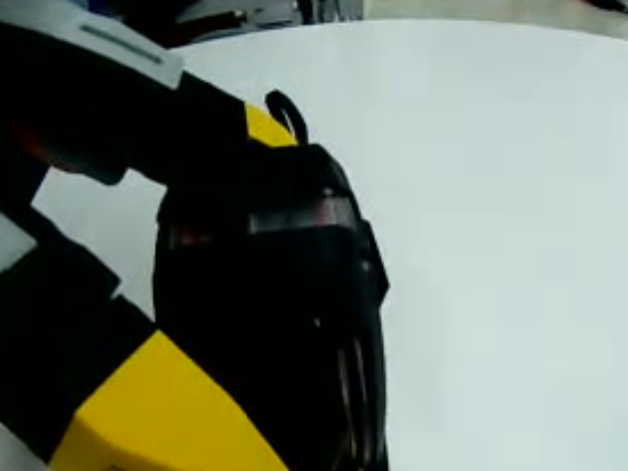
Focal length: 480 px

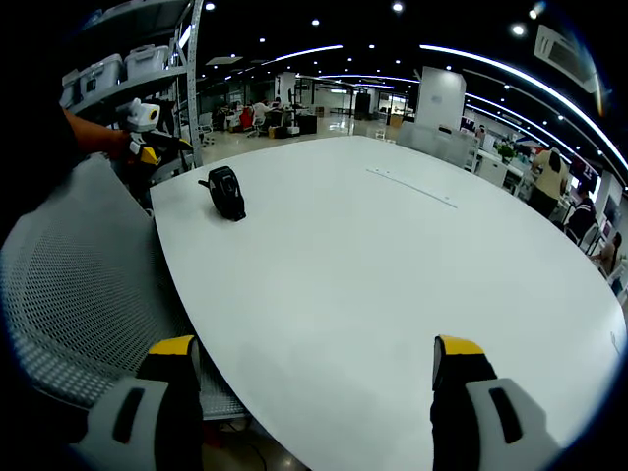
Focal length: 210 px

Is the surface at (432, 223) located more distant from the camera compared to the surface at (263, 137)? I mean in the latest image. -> Nope
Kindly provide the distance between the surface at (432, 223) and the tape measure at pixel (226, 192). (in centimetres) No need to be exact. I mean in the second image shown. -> Just about 41 cm.
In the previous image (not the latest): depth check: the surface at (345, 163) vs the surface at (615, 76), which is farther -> The surface at (615, 76) is the farther one.
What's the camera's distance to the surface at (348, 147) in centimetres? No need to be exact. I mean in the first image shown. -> The depth is 26 cm.
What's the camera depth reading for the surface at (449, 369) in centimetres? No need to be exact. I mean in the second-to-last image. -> Maybe 15 cm.
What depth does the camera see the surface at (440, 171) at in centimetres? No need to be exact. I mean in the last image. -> Maybe 72 cm.
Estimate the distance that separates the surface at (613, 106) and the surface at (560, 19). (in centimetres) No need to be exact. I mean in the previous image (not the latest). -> It comes to 325 cm.
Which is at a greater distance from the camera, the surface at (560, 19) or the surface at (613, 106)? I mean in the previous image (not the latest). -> The surface at (560, 19) is farther.
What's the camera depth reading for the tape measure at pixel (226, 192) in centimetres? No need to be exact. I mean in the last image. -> That's 35 cm.
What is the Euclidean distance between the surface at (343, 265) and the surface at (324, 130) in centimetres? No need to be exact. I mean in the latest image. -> Roughly 508 cm in a straight line.
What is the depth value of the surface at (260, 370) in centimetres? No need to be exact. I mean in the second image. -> About 16 cm from the camera.
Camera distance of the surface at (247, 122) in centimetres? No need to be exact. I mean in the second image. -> Approximately 448 cm.
